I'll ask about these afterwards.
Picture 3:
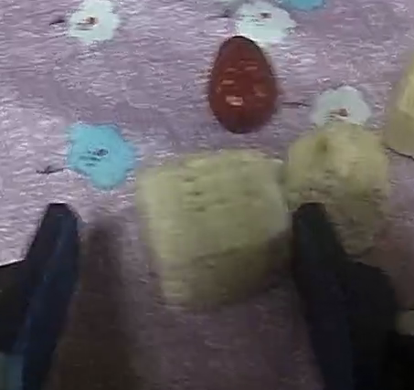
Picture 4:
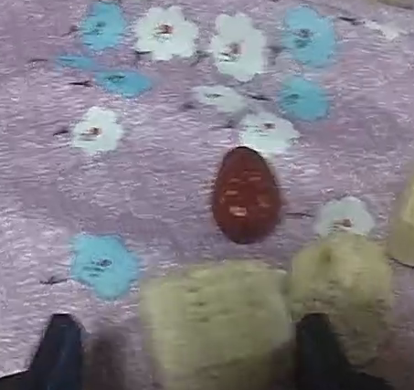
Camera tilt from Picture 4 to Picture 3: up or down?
down
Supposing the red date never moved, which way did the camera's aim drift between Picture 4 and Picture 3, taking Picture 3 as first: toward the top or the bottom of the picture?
the top
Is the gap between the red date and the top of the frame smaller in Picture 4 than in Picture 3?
no
